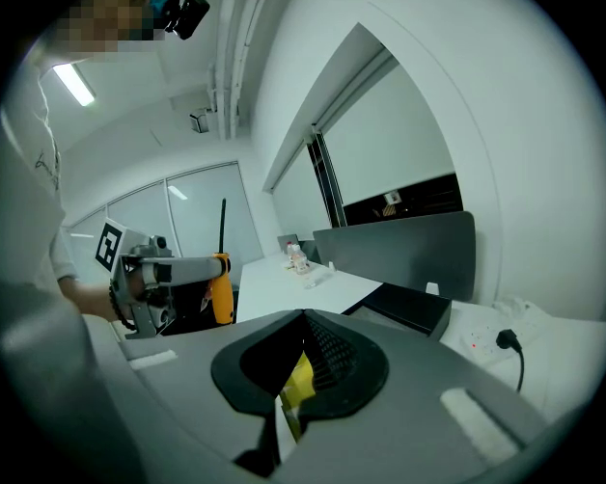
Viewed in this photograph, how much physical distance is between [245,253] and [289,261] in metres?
1.029

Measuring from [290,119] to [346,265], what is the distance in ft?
3.404

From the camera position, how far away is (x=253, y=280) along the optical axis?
117.9 centimetres

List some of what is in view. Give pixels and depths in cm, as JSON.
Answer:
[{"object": "box", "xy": [405, 302], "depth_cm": 29.4}]

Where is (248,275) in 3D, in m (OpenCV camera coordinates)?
(-0.548, 0.337, 1.393)

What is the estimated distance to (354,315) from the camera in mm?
341

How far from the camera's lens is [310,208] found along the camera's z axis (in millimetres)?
1330

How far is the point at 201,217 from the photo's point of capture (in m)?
1.919

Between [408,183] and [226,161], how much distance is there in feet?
8.295

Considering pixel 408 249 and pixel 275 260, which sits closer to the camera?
pixel 408 249

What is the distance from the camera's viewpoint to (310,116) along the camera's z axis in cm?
79.6

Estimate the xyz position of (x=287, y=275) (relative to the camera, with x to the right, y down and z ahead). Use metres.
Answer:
(-0.117, 0.244, 1.046)

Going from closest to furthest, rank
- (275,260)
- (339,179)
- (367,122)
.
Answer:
(367,122)
(339,179)
(275,260)

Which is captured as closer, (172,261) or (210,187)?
(172,261)

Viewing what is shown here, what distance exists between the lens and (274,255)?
7.192ft

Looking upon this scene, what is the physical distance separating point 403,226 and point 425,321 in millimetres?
267

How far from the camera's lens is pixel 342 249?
71.5 cm

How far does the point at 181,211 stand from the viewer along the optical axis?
1.802 metres
